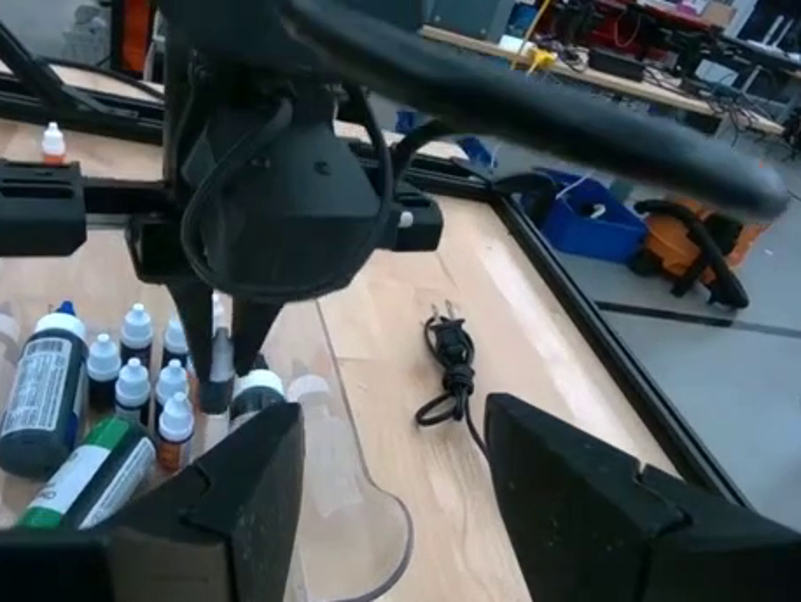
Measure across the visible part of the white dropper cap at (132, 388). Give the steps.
Actual span ≈ 2.6 cm
Endpoints: (132, 359), (132, 406)
Span in pixels = 406 − 359 = 47 px
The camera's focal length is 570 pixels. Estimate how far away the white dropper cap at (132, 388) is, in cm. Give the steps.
Distance = focal length × actual span ÷ span in pixels = 570 × 2.6 ÷ 47 = 31.5 cm
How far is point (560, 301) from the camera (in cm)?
55.8
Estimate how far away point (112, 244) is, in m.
0.442
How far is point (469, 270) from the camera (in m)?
0.563
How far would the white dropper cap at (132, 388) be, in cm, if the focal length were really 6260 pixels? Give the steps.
Distance = focal length × actual span ÷ span in pixels = 6260 × 2.6 ÷ 47 = 346.3 cm
